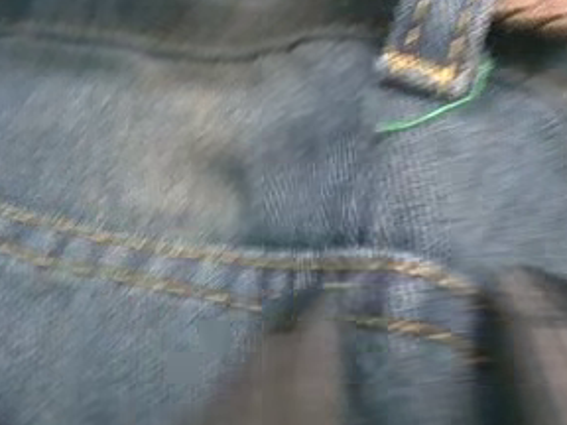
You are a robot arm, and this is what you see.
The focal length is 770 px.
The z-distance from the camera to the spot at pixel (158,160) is 14 centimetres.
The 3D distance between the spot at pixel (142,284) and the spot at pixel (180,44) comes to 5 centimetres.
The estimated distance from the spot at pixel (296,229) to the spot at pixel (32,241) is 5 centimetres.
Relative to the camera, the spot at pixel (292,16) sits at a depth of 13 centimetres.
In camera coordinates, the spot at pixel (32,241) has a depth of 14 centimetres.
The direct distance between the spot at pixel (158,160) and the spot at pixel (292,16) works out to 3 centimetres.
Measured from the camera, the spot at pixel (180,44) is 15 centimetres away.
